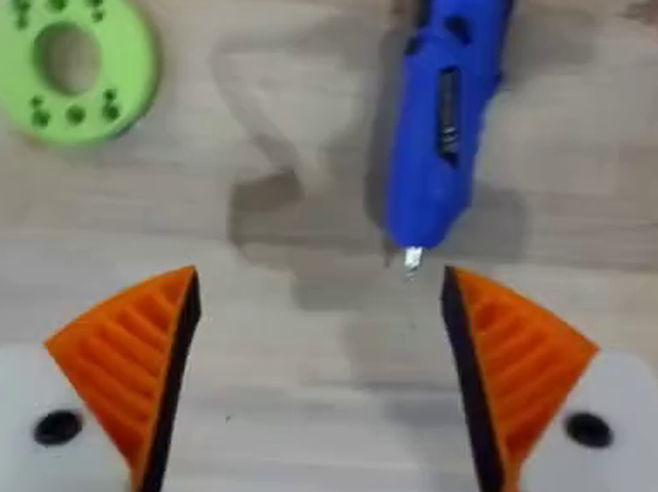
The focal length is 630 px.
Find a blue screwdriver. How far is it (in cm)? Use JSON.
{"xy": [453, 35], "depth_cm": 31.6}
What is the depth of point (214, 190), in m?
0.371
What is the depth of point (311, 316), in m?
0.392
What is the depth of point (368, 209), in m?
0.376
